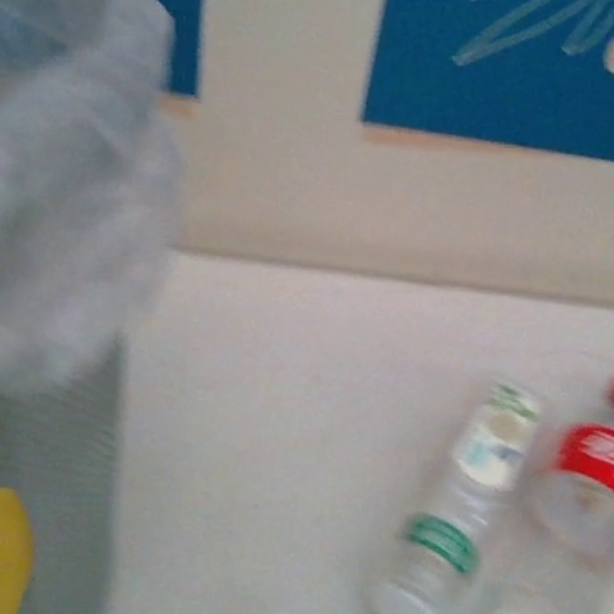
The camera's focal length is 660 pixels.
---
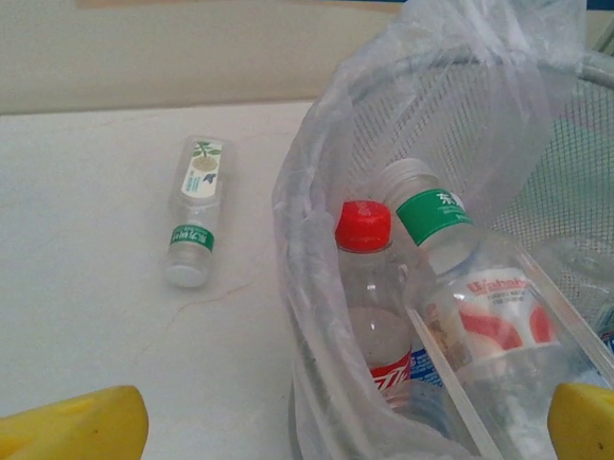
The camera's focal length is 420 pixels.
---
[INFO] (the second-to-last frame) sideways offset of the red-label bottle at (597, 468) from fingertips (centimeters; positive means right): +14.0
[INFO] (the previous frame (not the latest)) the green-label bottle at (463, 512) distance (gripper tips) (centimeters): 27.8
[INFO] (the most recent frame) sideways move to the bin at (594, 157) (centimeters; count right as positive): +15.3
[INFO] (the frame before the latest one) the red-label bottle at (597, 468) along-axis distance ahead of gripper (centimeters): 22.1
